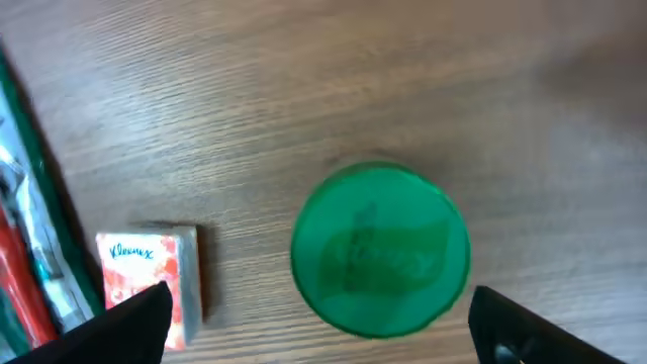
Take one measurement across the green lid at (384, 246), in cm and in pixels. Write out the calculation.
Real span ~ 6.4 cm
Endpoints: (317, 314), (441, 190)
Span in the image = sqrt((441 - 317)**2 + (314 - 190)**2) = 175 px
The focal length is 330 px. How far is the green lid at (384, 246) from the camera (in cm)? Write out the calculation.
Distance = focal length * real span / span in the image = 330 * 6.4 / 175 = 12.1 cm
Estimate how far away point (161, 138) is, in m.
0.208
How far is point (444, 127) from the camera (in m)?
0.189
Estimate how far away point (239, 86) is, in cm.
19.8
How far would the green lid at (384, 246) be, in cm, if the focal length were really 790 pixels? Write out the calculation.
Distance = focal length * real span / span in the image = 790 * 6.4 / 175 = 28.9 cm
